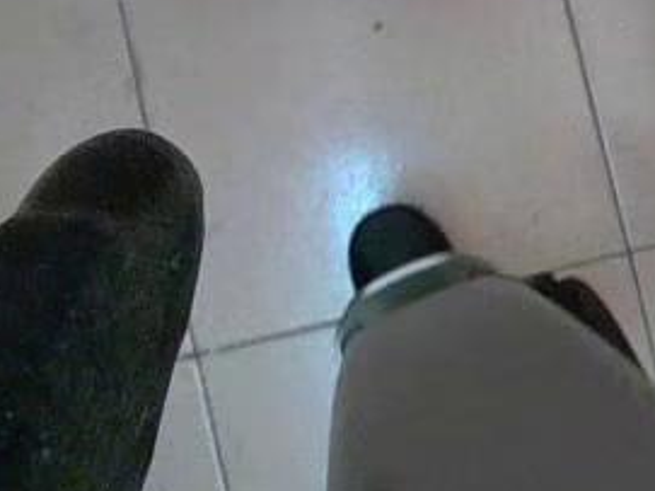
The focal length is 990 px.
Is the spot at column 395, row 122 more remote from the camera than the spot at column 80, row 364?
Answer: Yes.
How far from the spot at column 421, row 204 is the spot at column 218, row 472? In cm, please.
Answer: 21.6
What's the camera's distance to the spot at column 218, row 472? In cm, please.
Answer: 66.1
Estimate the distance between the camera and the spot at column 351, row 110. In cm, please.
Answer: 64.4
